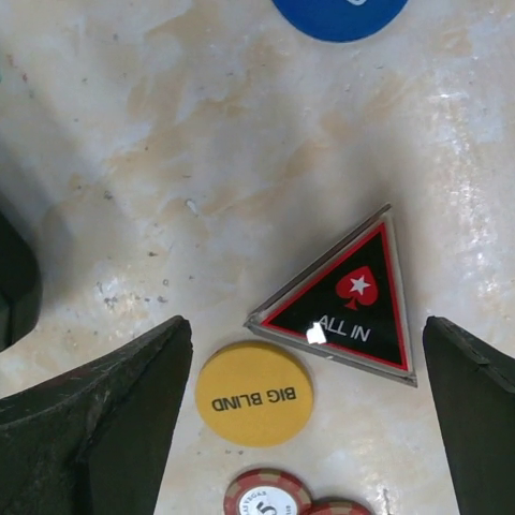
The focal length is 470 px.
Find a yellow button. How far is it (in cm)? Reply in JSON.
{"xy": [253, 386], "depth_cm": 18.5}
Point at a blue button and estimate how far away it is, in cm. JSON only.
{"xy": [336, 20], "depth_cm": 14.4}
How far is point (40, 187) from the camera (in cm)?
16.6
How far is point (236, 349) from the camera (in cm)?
18.1
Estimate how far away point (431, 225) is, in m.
0.166
